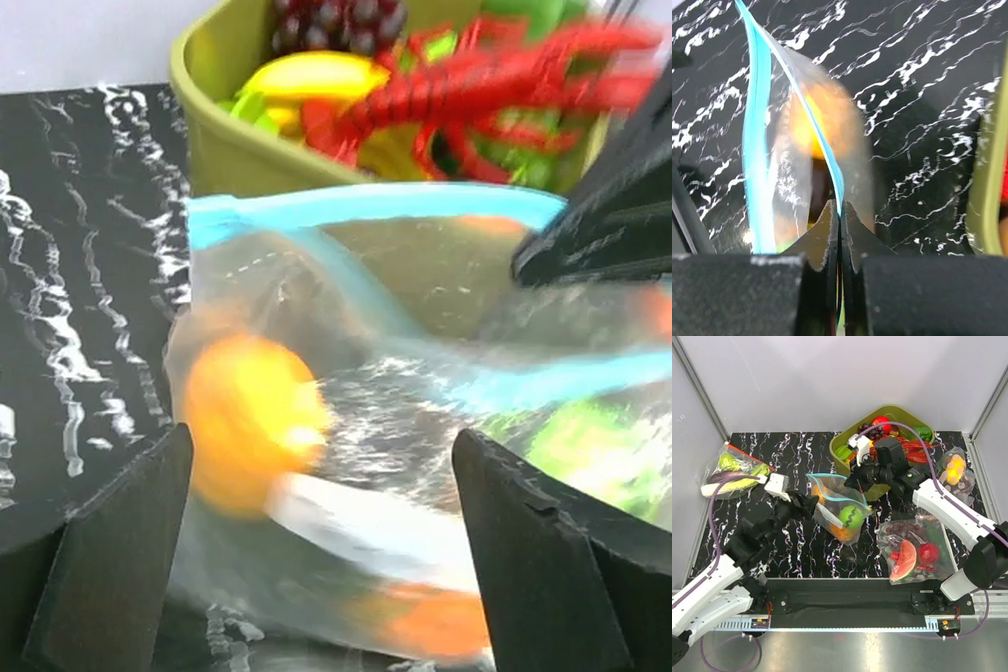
fingertips to the red lobster @ (452, 86) along approach axis (inches):
12.9
fingertips to the green bin @ (206, 71) along approach axis (inches):
12.9
required lateral move for the red lobster @ (452, 86):
right
